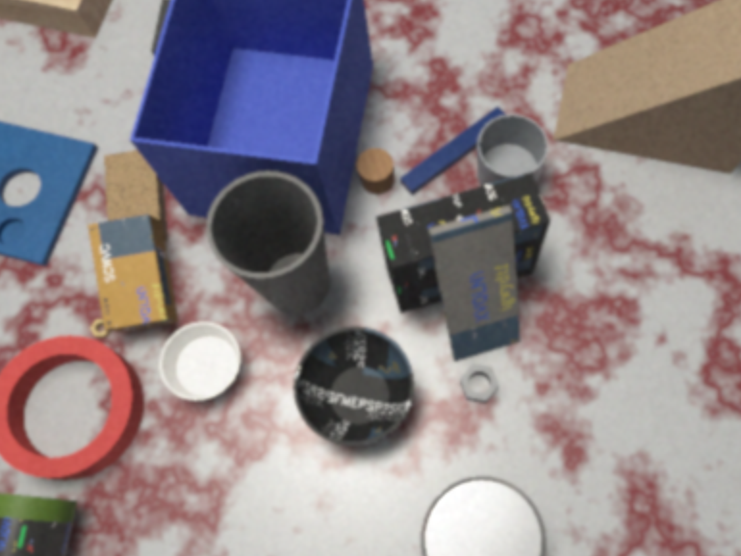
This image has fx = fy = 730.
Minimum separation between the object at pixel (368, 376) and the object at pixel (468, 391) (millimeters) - 38 mm
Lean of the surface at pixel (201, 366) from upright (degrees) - 90 deg
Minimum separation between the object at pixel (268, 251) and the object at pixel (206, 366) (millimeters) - 36 mm
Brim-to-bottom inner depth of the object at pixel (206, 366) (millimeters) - 17 mm
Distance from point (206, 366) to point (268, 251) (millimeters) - 99 mm
